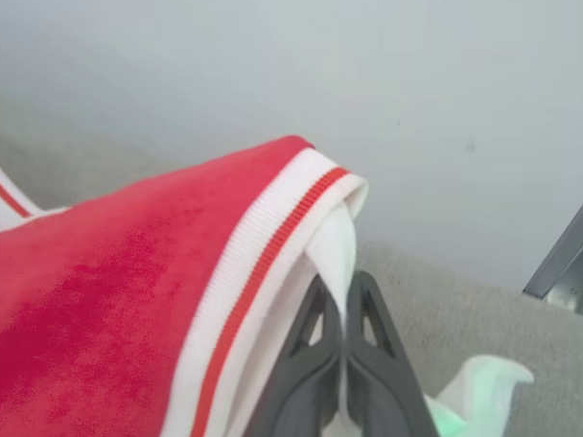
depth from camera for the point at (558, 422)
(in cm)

About 22.7 cm.

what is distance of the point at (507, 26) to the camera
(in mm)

About 283 mm.

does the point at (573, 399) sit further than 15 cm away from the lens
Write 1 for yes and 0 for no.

1

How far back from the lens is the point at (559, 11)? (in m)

About 0.265 m.

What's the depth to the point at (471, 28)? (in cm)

About 29.3 cm.

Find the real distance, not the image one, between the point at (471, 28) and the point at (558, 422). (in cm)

About 23.5 cm.

